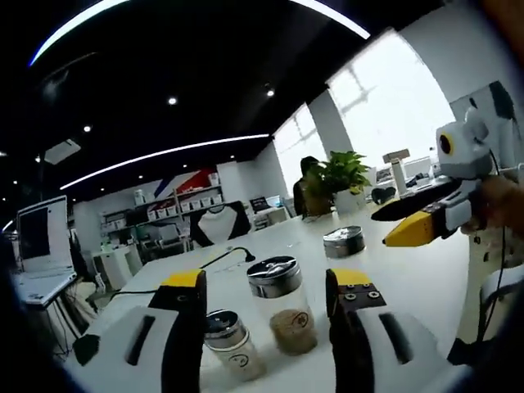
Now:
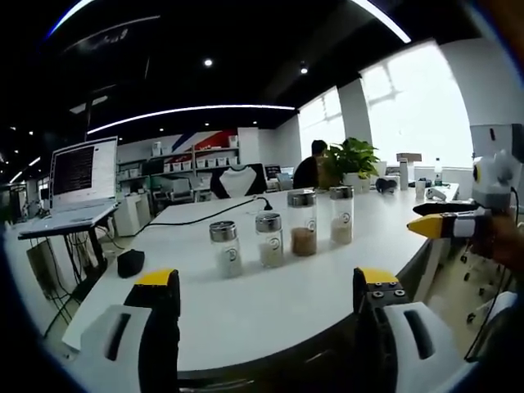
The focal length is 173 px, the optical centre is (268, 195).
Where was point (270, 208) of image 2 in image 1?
[253, 258]
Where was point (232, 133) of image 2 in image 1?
[212, 171]
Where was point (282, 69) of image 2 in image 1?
[248, 95]
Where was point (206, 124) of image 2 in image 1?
[184, 165]
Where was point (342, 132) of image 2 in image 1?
[321, 148]
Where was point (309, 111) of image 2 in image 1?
[283, 135]
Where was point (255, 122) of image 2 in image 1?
[232, 156]
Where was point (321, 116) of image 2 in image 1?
[296, 137]
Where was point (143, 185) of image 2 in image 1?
[131, 235]
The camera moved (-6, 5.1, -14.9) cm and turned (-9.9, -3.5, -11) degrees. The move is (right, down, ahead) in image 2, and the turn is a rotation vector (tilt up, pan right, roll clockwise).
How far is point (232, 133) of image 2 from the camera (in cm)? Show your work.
In image 1: (212, 171)
Lens distortion: small
With the camera's turn undone = (212, 171) rotated by (9.9, 3.5, 11) degrees = (230, 131)
Shift in x = 230 - 232 = -2 px, too small to triangulate
Depth by eye ≈ 531.6 cm
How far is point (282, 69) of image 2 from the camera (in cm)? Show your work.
In image 1: (248, 95)
Lens distortion: too large to triangulate
Depth by eye ≈ 263.0 cm
